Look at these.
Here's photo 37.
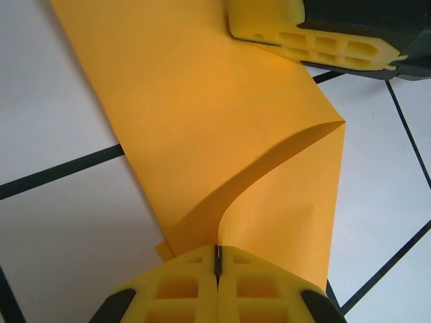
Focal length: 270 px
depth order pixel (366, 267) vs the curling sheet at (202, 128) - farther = Pixel (366, 267).
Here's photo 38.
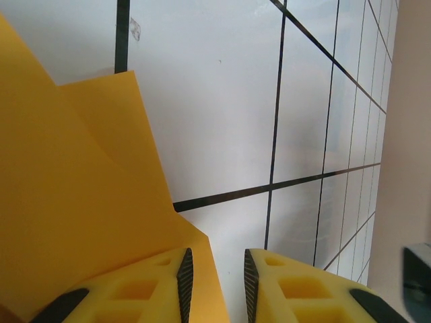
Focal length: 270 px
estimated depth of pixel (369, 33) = 33.4 centimeters.
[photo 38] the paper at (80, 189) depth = 6.4 centimeters.
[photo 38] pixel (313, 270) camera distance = 7.3 centimeters.
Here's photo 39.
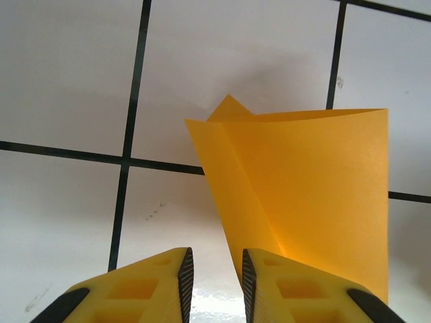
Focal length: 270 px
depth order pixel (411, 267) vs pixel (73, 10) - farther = Pixel (411, 267).
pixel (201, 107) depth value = 13.2 centimeters.
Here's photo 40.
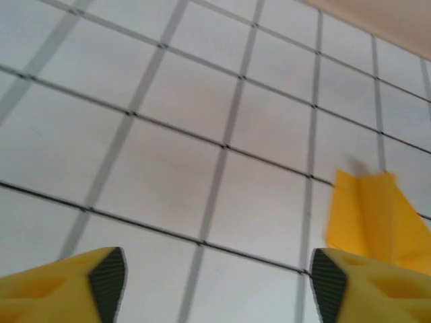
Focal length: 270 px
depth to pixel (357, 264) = 7.6 centimeters.
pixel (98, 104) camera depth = 25.6 centimeters.
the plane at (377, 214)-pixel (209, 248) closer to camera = Pixel (209, 248).
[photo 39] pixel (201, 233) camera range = 13.4 centimeters.
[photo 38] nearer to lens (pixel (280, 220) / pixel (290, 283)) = Pixel (290, 283).
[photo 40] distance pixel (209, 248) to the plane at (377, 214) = 18.3 centimeters.
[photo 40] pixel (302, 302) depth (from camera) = 23.6 centimeters.
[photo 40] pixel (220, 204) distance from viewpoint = 25.1 centimeters.
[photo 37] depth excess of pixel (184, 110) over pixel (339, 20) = 2.2 centimeters.
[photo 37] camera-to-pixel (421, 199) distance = 15.3 centimeters.
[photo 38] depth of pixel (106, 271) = 7.1 centimeters.
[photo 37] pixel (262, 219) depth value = 10.3 centimeters.
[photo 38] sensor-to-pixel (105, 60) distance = 7.1 centimeters.
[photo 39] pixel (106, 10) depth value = 12.5 centimeters.
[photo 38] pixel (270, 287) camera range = 6.5 centimeters.
